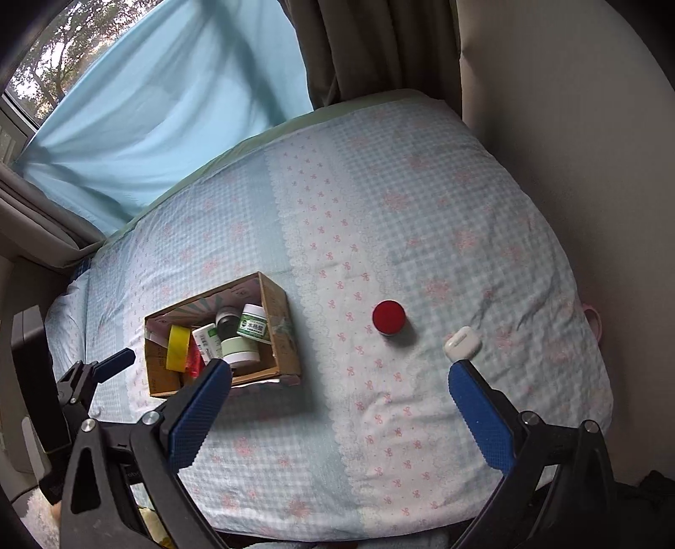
**Question:** Which of the white earbud case at (462,342) or the light blue curtain at (169,105) is the shorter distance from the camera?
**Answer:** the white earbud case

**Question:** For this image, determine the depth of the spot at (281,437). Measure in inches.
**Answer:** about 16 inches

**Question:** Compare the depth of the cardboard box at (287,338) and the spot at (364,143); which is closer to the camera?
**Answer:** the cardboard box at (287,338)

**Question:** Let me know the depth of the bed at (422,210). Measure in inches.
**Answer:** about 18 inches

